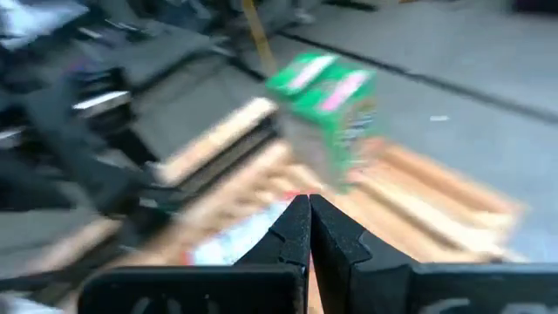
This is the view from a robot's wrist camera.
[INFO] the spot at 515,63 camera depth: 1813 mm
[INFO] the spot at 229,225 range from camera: 346 mm
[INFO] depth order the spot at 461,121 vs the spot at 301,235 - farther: the spot at 461,121
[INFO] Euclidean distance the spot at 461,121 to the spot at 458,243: 1659 mm
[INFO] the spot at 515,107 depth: 1599 mm
